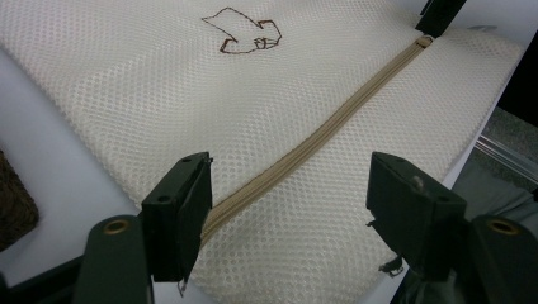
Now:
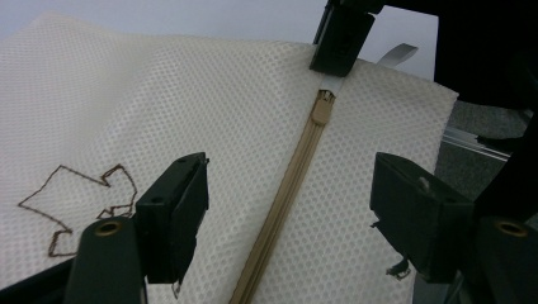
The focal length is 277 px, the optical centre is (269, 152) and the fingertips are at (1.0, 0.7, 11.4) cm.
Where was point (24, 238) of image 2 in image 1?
[207, 36]
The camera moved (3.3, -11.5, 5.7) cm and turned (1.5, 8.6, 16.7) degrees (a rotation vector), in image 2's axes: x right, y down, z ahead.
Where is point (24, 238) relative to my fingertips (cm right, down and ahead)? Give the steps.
Same point in image 1: (207, 36)
Lens distortion: small
Without the rotation = (207, 36) rotated by (-1.5, -8.6, -16.7) degrees = (131, 68)
Disparity in y = 68 - 238 = -170 px
Pixels from centre = 68 - 152 = -84 px
Depth = (focal length * move down - pixels from centre * move ahead) / disparity = (277 * (-11.5) - (-84) * 5.7) / (-170) = (-3185.5 - (-478.8)) / (-170) = -2706.7 / (-170) = 15.9 cm
Right of the camera ≈ -14.2 cm
Down from the camera ≈ 5.0 cm
Offset = (right, down, depth) - fingertips = (-14.2, 5.0, 15.9) - (1.0, 0.7, 11.4) = (-15.2, 4.3, 4.5) cm
Between the fingers? no
